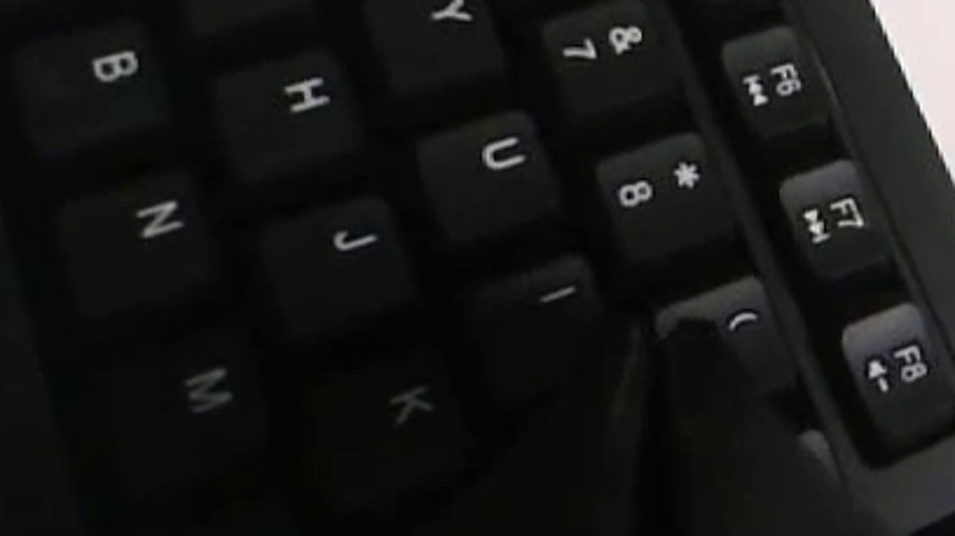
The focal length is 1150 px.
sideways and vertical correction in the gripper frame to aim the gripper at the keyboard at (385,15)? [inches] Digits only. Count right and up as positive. [-1.2, 1.6]
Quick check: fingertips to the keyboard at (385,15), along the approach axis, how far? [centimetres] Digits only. 3.4
